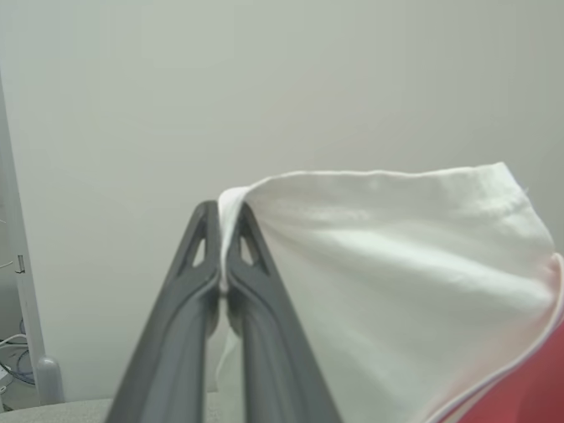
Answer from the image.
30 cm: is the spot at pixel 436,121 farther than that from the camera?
Yes
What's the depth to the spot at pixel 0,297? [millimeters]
Around 1276 mm
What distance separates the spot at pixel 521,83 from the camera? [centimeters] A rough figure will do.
Around 66 cm
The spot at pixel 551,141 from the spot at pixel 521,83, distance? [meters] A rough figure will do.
Around 0.11 m
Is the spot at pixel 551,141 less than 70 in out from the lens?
Yes
